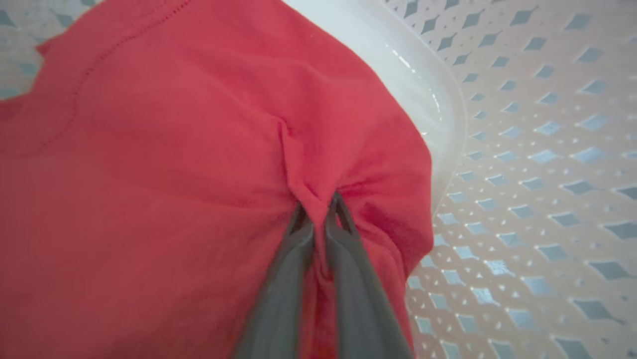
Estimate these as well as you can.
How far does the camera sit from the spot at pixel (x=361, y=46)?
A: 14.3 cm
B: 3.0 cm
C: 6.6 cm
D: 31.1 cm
A: 14.3 cm
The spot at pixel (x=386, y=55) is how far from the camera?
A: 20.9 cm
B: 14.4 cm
B: 14.4 cm
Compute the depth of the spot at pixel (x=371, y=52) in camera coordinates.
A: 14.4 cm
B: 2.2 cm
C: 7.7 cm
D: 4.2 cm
A: 14.4 cm
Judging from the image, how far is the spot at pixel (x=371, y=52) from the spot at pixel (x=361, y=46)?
0.7 cm
